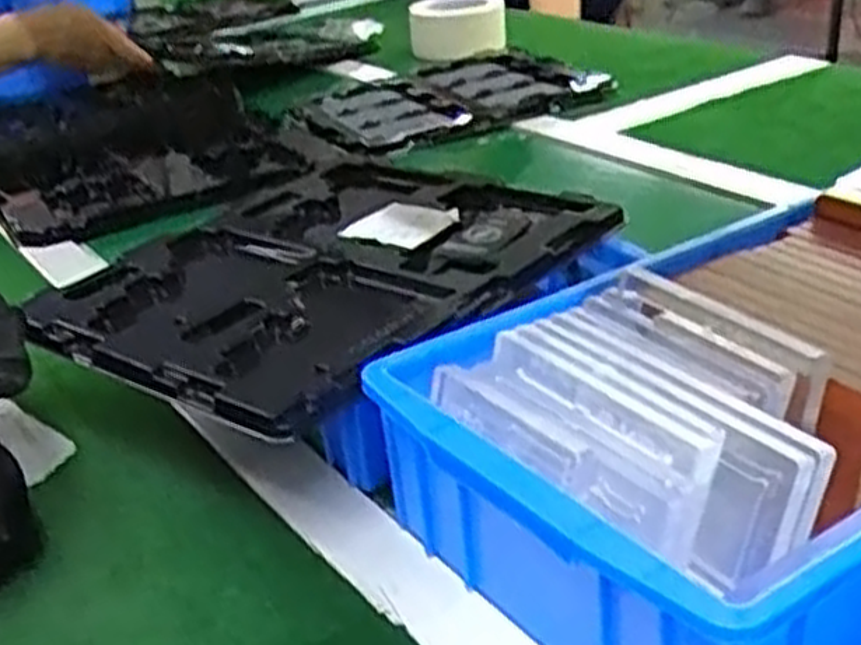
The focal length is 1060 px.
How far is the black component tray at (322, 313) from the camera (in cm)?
56.8
